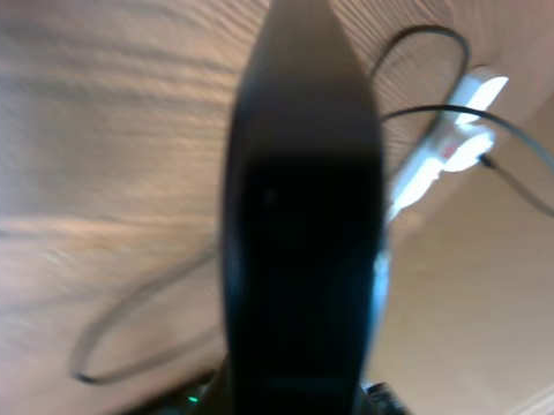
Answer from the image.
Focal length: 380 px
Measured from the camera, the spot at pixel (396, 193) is 21.0 inches away.
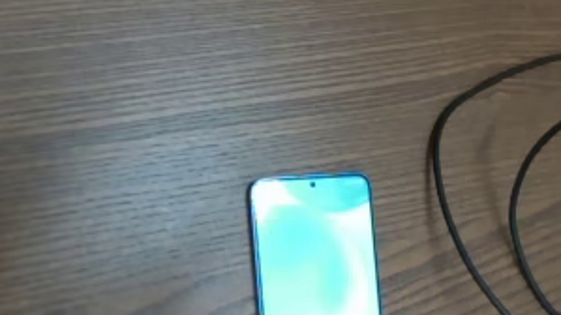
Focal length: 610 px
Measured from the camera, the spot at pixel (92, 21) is 13.5 inches away.
